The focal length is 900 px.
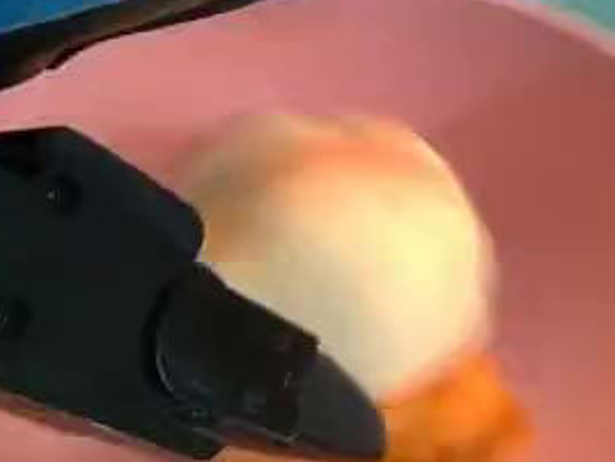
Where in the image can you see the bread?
(356, 260)

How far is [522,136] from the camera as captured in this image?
272mm

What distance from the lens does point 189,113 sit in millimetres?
266

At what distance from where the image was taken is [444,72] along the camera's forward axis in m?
0.277

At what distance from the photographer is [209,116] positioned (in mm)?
269

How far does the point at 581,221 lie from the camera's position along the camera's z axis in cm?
25.9

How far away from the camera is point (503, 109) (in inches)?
10.78

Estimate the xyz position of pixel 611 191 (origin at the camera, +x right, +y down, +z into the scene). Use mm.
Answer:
(88, -11, 252)

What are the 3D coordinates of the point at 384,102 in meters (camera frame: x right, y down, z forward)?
(0.024, -0.040, 0.281)

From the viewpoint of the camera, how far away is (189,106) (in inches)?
10.45

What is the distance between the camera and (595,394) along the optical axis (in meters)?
0.235
